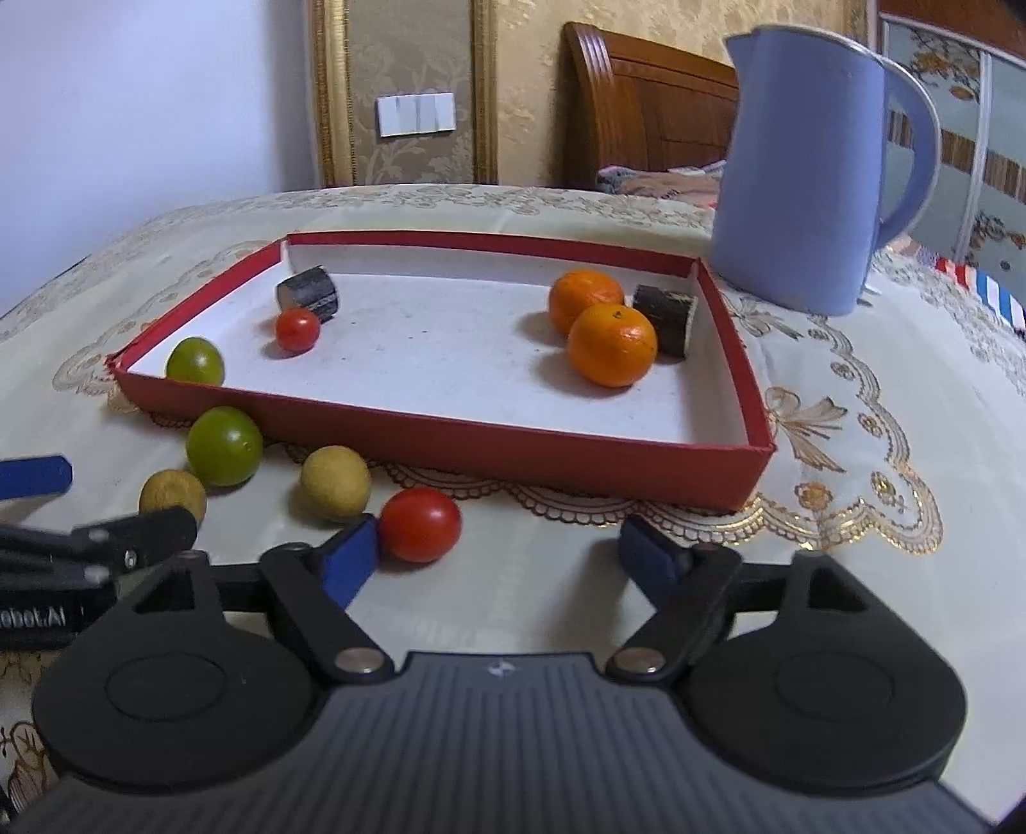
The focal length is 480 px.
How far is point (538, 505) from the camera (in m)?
0.173
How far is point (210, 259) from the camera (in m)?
0.415
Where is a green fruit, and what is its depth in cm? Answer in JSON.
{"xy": [226, 441], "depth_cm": 16.5}
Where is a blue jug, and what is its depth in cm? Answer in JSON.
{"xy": [799, 229], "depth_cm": 29.0}
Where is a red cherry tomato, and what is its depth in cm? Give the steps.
Position in the image: (422, 522)
Endpoints: (420, 487), (420, 562)
Size in pixels = 562 - 487 = 75 px
Real size ~ 2.4 cm
Depth = focal length * real size / size in pixels = 480 * 2.4 / 75 = 15.4 cm
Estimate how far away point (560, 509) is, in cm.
17.2
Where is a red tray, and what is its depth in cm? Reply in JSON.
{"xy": [440, 363], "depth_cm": 24.6}
